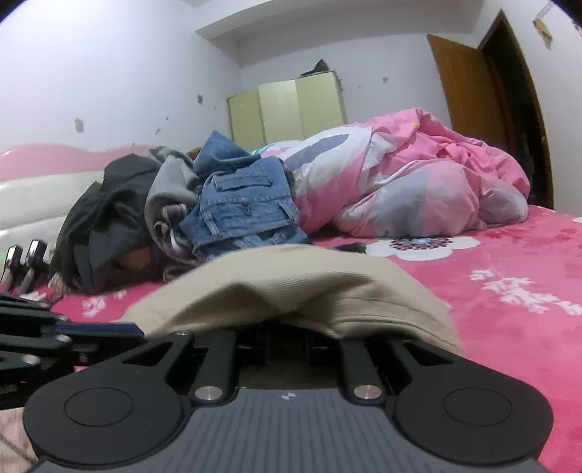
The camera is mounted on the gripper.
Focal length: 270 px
Seen from the camera, which is farther off, the denim jeans at (239, 203) or the beige garment at (291, 287)?
The denim jeans.
I need the actual distance from the dark garment at (106, 211) to the pink quilt at (418, 174), not the on-screen one. Use millimetres. Roughly is fine. Say it as you would aloud.
Six hundred seventy millimetres.
Depth difference? the pink quilt at (418, 174) vs. the dark garment at (106, 211). Use millimetres. Roughly is fine. Say it as you would aloud.
Eighty-seven millimetres.
